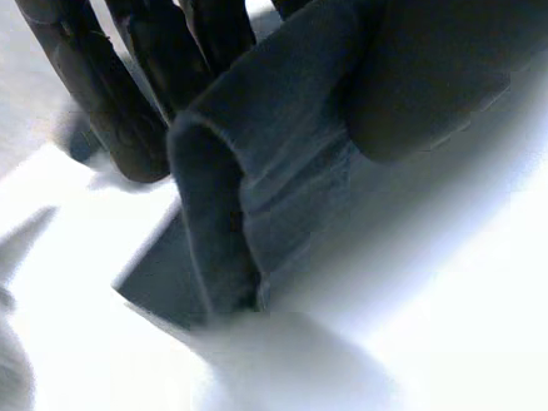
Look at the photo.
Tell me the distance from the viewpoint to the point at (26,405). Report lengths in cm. 26.0
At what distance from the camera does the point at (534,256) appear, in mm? 216
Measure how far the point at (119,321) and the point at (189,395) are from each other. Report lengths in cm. 7.9
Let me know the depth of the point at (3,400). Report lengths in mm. 265
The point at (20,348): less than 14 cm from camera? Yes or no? No
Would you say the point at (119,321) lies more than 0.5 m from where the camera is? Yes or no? No
